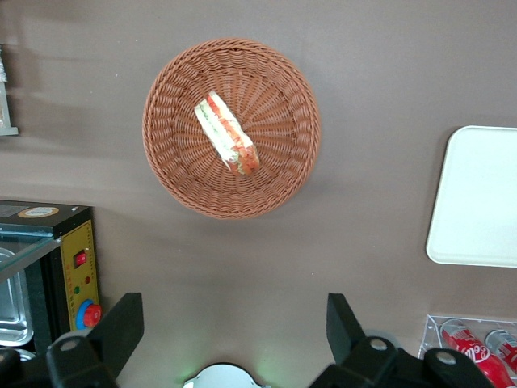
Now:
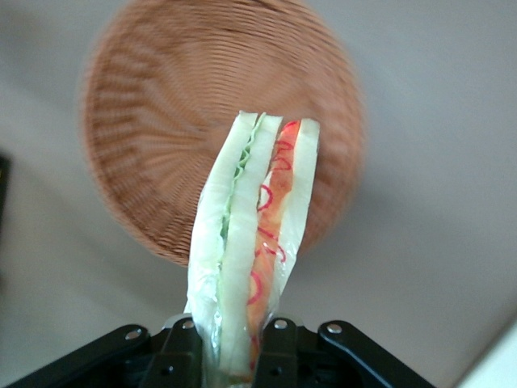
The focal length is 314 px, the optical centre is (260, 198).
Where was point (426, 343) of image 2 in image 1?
[399, 206]
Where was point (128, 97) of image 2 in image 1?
[166, 131]
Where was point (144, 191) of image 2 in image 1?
[196, 186]
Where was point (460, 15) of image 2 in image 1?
[334, 18]
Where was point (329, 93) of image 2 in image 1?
[285, 82]
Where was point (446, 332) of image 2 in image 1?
[407, 194]
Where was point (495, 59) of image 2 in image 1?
[361, 33]
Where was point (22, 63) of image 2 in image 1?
[84, 140]
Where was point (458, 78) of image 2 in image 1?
[348, 49]
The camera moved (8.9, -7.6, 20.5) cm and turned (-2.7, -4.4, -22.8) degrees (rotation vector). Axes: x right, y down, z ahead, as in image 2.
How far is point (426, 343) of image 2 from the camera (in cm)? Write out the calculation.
In image 1: (399, 206)
Lens distortion: small
Corrected for the turn = (399, 206) rotated by (2.7, 4.4, 22.8) degrees = (416, 251)
Disparity in y = 251 - 343 = -92 px
Pixels from centre = 251 - 198 = 53 px
Depth = (focal length × move down - pixels from centre × move ahead) / disparity = (314 × (-7.6) - 53 × 20.5) / (-92) = (-2386.4 - 1086.5) / (-92) = -3472.9 / (-92) = 37.7 cm
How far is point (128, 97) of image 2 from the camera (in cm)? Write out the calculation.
In image 1: (166, 131)
Lens distortion: small
Corrected for the turn = (166, 131) rotated by (2.7, 4.4, 22.8) degrees = (226, 90)
Disparity in x = 226 - 128 = 98 px
Pixels from centre = 226 - 260 = -34 px
Depth = (focal length × move right - pixels from centre × move ahead) / disparity = (314 × 8.9 - (-34) × 20.5) / 98 = (2794.6 - (-697)) / 98 = 3491.6 / 98 = 35.6 cm
